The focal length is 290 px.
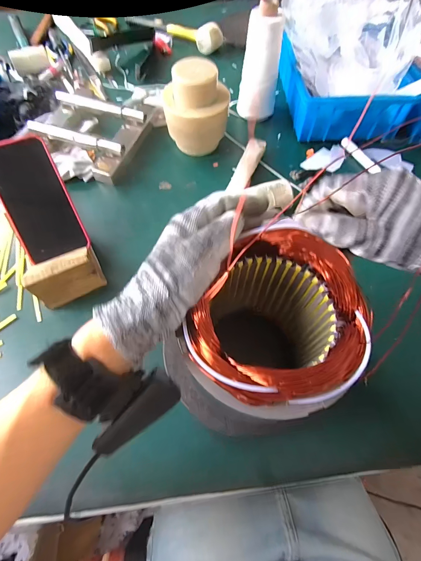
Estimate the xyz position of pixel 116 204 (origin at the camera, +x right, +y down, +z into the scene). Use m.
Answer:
(-0.160, -0.128, 0.494)

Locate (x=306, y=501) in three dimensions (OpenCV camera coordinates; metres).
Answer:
(0.143, 0.330, 0.436)

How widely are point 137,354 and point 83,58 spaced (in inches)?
31.78

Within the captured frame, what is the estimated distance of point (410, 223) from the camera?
196 mm

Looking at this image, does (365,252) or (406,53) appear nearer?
(365,252)

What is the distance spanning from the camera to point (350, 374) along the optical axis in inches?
7.61

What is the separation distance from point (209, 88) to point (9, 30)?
2.266 feet

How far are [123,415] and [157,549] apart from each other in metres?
0.37

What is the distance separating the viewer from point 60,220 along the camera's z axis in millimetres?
405

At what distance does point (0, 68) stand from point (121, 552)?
3.254ft

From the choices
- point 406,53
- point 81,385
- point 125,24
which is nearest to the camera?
point 81,385

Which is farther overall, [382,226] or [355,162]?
[355,162]

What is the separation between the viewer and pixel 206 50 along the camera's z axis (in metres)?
0.70

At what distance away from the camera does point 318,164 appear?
0.53 metres

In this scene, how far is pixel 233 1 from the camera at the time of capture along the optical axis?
0.82 meters

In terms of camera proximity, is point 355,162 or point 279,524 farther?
point 355,162

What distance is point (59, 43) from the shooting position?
0.72 m

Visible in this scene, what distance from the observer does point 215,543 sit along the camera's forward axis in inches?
15.98

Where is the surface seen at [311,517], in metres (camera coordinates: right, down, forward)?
(0.147, 0.345, 0.424)

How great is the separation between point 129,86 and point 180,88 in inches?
9.96

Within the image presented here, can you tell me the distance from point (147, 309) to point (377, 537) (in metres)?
0.53

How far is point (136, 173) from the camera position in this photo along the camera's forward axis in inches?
21.43

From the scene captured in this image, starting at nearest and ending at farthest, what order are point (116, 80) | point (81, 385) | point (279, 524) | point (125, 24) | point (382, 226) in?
point (81, 385), point (382, 226), point (279, 524), point (116, 80), point (125, 24)
